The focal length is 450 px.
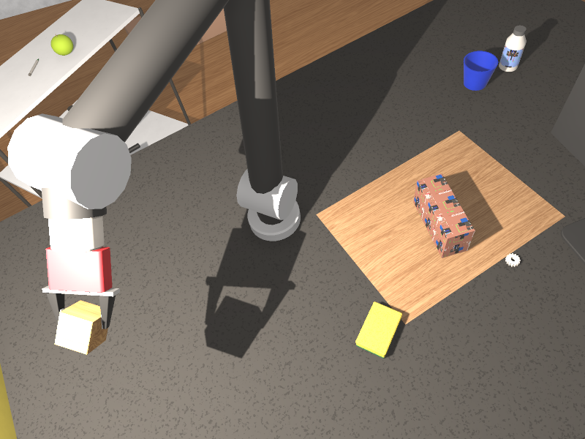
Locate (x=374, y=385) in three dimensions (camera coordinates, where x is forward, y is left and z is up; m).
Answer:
(0.895, -0.161, -0.328)

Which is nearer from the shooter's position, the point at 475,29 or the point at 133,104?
the point at 133,104

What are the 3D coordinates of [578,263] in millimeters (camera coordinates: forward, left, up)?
(980, -616, -95)

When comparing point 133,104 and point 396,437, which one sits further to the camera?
point 396,437

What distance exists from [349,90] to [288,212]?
1.694 feet

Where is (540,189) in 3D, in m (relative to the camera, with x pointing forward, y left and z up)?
(1.094, -0.598, 0.073)

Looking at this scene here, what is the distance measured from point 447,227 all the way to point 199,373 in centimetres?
60.7

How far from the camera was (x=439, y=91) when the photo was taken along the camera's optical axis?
4.317 ft

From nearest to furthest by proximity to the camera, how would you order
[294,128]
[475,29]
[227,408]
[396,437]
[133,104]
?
[133,104] < [396,437] < [227,408] < [294,128] < [475,29]

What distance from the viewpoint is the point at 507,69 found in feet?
4.33

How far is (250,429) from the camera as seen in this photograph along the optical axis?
880 millimetres

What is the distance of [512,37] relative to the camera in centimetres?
125.4

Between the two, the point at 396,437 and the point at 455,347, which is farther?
the point at 455,347

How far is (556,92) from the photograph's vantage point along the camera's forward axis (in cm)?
125.9

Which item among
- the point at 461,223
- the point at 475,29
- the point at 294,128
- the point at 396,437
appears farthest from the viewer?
the point at 475,29

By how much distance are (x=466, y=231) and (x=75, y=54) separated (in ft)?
4.85

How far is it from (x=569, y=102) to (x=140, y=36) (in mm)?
865

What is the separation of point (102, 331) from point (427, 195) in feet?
2.36

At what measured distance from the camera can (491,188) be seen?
1112mm

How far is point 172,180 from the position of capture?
1.26 m

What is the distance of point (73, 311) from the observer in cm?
60.9

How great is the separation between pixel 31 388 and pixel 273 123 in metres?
0.77

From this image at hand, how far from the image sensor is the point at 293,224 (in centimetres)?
108.8
